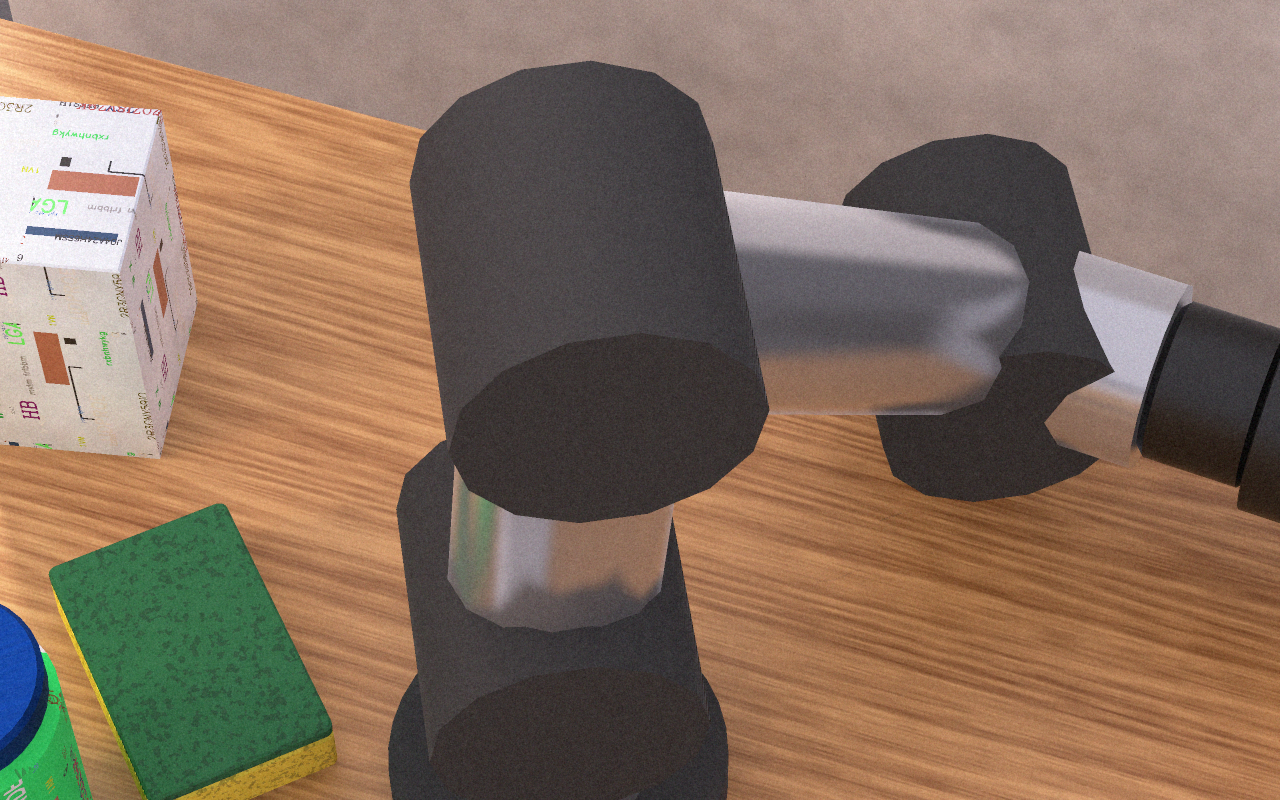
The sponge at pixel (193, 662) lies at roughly 1.3 meters from the camera.
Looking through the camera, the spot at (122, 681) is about 1.3 meters away.
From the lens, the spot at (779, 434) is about 1.4 meters away.
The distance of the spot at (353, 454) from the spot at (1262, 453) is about 0.4 meters.
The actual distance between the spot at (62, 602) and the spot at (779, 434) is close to 0.3 meters.
